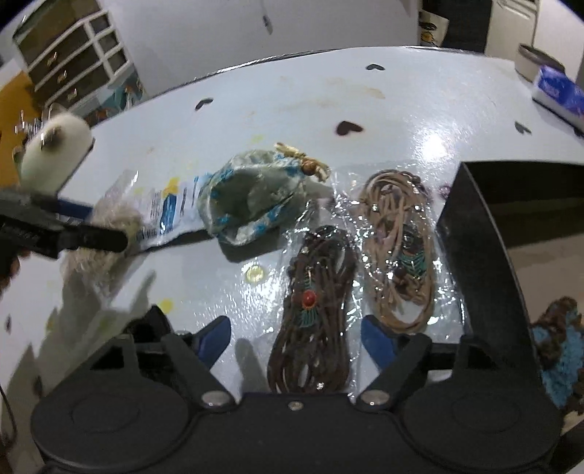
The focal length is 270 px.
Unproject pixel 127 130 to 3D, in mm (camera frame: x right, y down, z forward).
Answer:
(-293, -211, 363)

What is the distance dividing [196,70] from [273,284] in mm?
1077

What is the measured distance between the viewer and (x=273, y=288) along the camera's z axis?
187mm

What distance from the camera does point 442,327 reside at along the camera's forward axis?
153 mm

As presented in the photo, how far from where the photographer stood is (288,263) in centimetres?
19.5

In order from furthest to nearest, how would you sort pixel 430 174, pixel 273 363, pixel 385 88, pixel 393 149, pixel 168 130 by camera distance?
1. pixel 168 130
2. pixel 385 88
3. pixel 393 149
4. pixel 430 174
5. pixel 273 363

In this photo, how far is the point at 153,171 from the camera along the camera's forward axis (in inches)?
11.04

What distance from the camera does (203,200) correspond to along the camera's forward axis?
0.18 m

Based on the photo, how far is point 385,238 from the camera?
0.567ft

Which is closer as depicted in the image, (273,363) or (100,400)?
(100,400)

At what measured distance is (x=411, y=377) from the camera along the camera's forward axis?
0.07m

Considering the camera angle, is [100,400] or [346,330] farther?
[346,330]

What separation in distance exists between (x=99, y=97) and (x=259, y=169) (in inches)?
34.99

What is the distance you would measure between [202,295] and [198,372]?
13.5 centimetres

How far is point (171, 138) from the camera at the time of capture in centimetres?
31.0

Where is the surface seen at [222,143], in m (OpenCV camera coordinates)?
(-0.085, -0.124, 0.280)

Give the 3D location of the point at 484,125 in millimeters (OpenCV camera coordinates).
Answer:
(219, -150, 237)

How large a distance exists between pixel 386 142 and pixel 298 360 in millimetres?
210

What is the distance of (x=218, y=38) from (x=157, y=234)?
3.180ft

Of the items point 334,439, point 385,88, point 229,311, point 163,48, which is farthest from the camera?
point 163,48

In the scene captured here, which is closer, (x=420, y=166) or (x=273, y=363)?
(x=273, y=363)

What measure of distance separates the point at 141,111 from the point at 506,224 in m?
0.56

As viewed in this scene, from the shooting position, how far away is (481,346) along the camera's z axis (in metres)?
0.07
